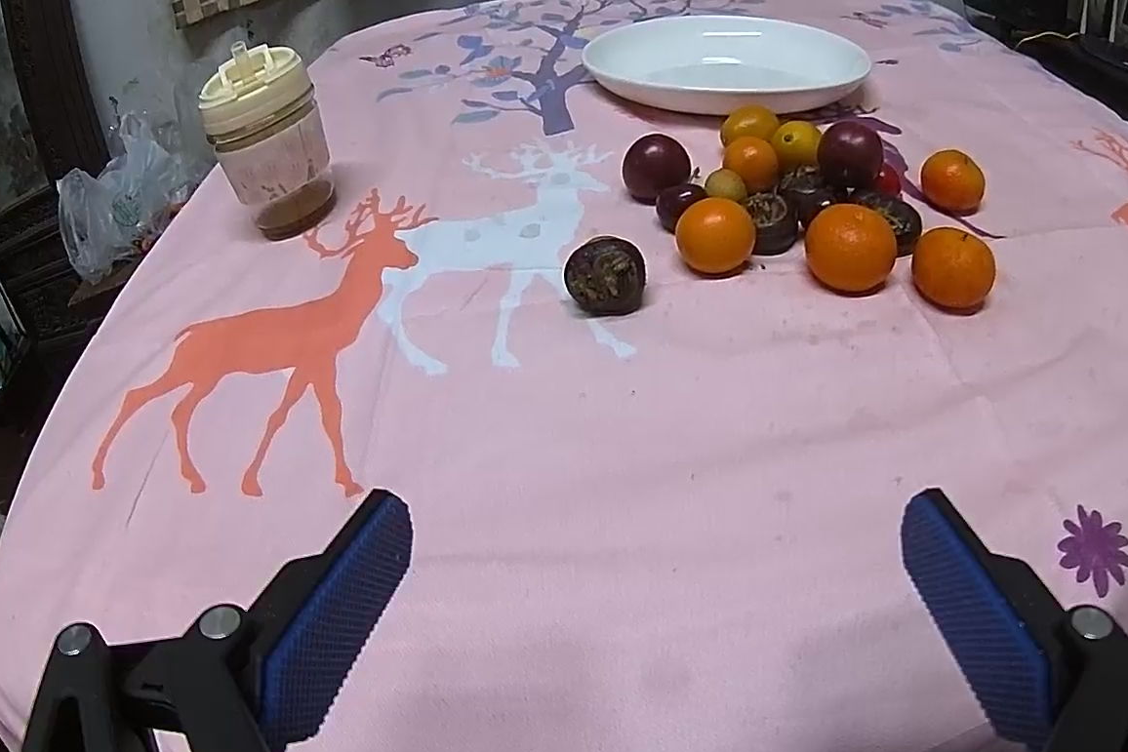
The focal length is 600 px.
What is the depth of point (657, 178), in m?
0.344
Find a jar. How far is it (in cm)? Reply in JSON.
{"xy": [259, 103], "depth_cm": 29.6}
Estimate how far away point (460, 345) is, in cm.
27.1
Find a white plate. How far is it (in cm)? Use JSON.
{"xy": [708, 63], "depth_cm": 54.0}
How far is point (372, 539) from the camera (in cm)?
9.1
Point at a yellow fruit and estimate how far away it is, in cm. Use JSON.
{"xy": [751, 121], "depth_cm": 37.6}
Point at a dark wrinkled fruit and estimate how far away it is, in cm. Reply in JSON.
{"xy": [605, 271], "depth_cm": 26.8}
